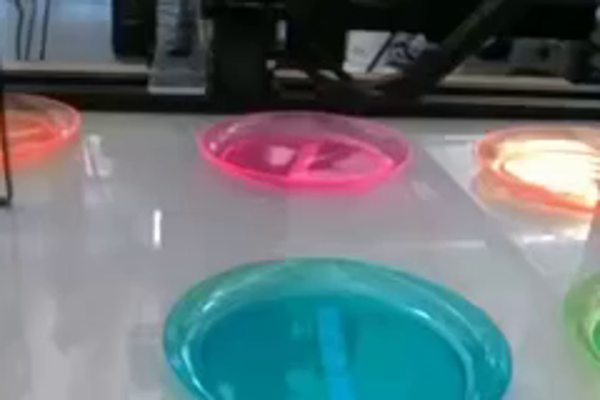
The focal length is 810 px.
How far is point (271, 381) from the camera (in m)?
0.373
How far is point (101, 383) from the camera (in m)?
0.372
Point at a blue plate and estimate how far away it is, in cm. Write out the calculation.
Position in the image: (336, 336)
Edges: (167, 315), (508, 381)
Span in pixels = √((508 - 167)² + (381 - 315)²) = 347 px
Physical span ≈ 16.6 cm
Distance = focal length × physical span / span in pixels = 810 × 16.6 / 347 = 38.7 cm
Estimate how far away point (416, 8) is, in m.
1.024
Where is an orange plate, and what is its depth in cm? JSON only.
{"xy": [568, 168], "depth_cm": 61.2}
